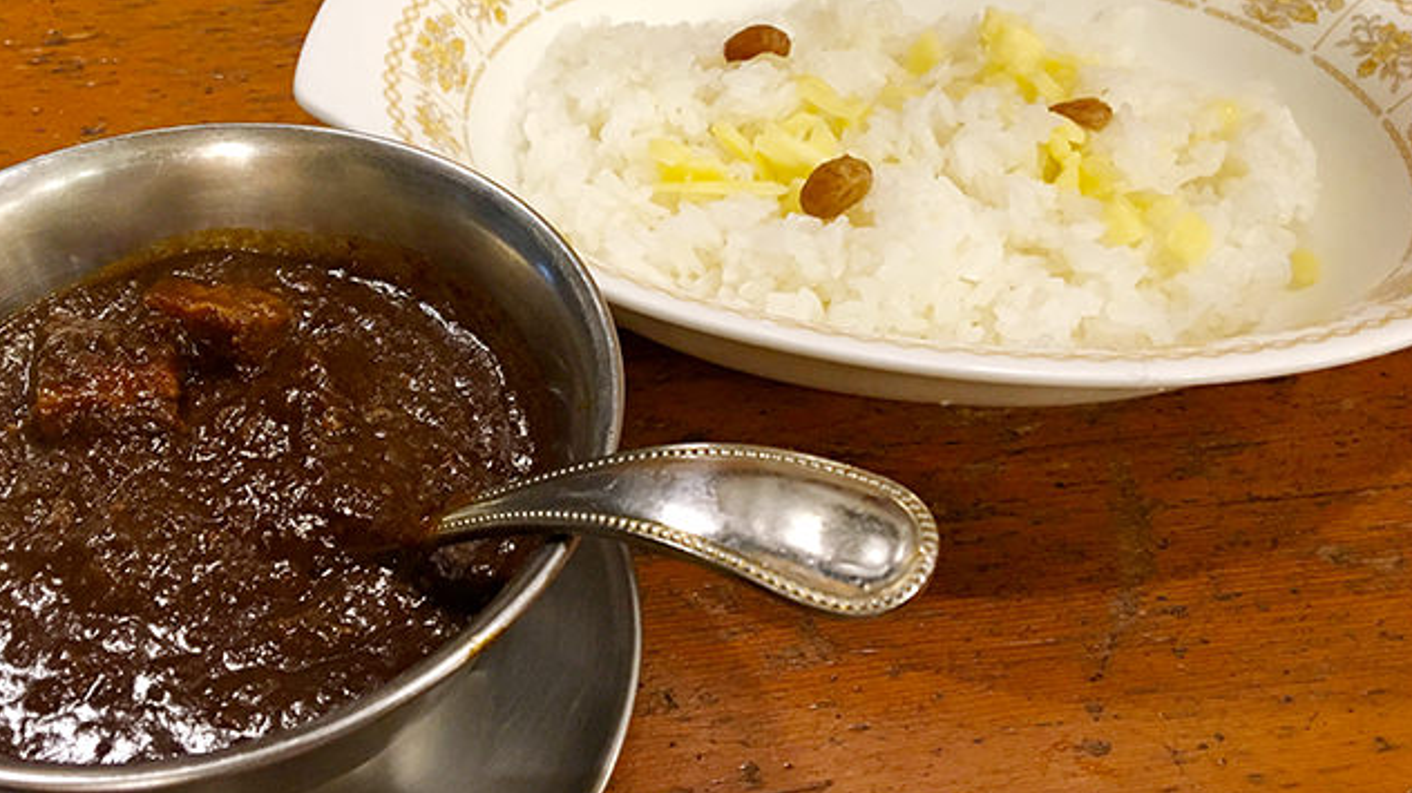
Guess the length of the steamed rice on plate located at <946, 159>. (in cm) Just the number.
16
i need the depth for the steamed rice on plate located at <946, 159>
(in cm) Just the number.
38
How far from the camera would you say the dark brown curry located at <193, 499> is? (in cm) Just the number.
28
